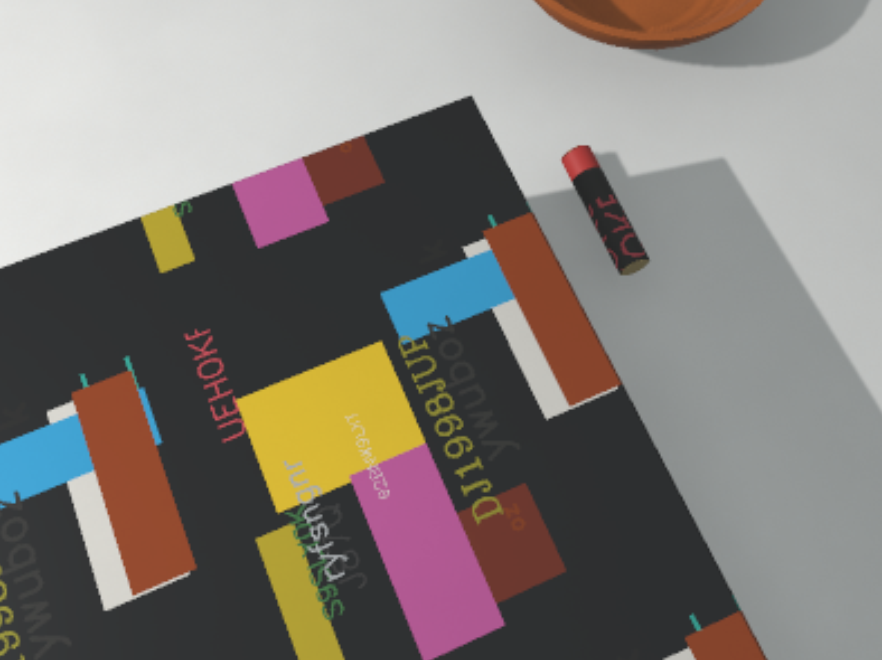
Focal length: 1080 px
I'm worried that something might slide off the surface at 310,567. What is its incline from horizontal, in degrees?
0
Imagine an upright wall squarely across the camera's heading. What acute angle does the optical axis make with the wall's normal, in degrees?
70
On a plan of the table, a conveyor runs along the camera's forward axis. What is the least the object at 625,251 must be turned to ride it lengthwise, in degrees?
22
